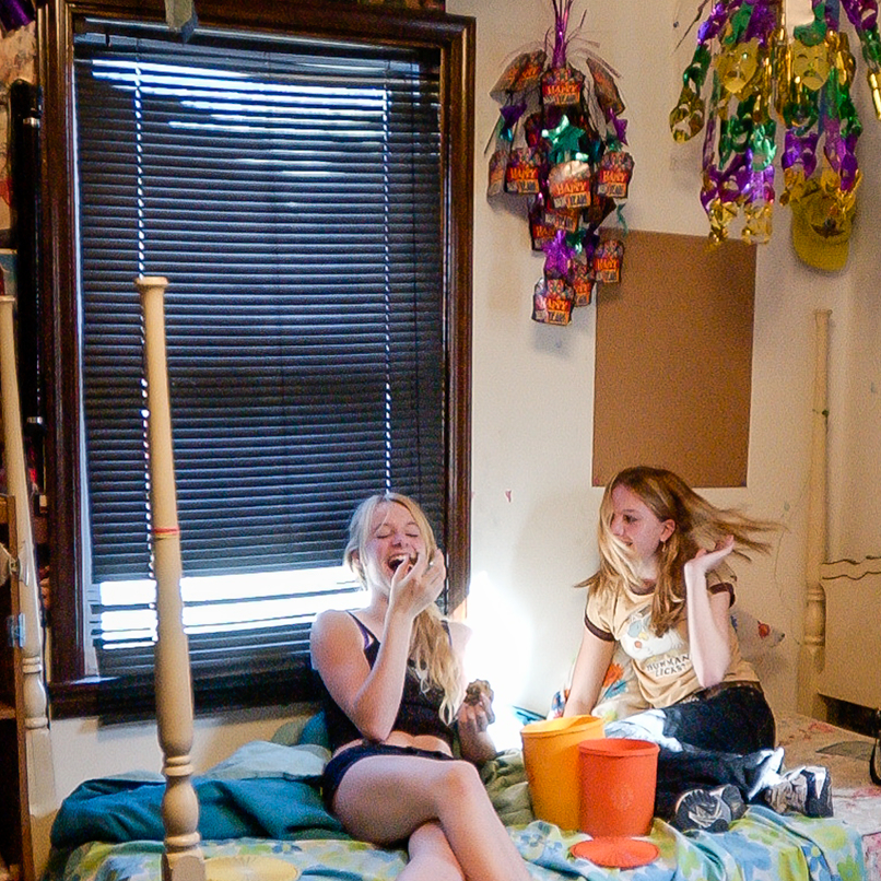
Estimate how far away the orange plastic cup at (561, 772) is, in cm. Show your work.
Edges: (564, 716), (564, 829)
True size ≈ 24.0 cm
Size in pixels = 829 - 716 = 113 px
Focal length ≈ 1560 px
Distance from the camera = focal length × true size / size in pixels = 1560 × 24.0 / 113 = 331.3 cm
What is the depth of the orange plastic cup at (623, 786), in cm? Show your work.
Edges: (618, 737), (618, 836)
True size ≈ 20.4 cm
Size in pixels = 836 - 737 = 99 px
Distance from the camera = focal length × true size / size in pixels = 1560 × 20.4 / 99 = 321.5 cm
